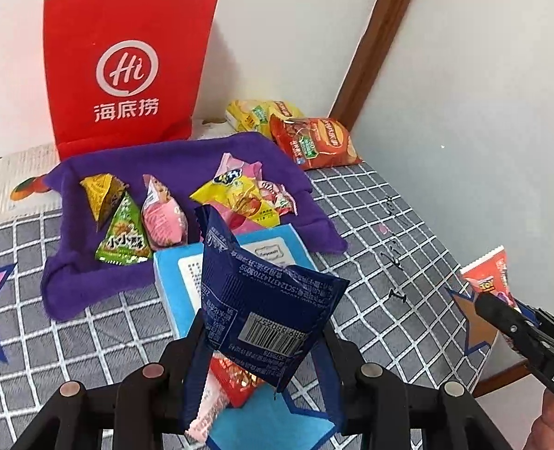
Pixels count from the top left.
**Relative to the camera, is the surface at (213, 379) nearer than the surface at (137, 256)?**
yes

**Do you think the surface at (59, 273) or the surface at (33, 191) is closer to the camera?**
the surface at (59, 273)

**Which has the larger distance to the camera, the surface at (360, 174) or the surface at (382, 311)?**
the surface at (360, 174)

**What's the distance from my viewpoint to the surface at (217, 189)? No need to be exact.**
34 cm

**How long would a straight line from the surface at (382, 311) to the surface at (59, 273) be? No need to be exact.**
39 cm

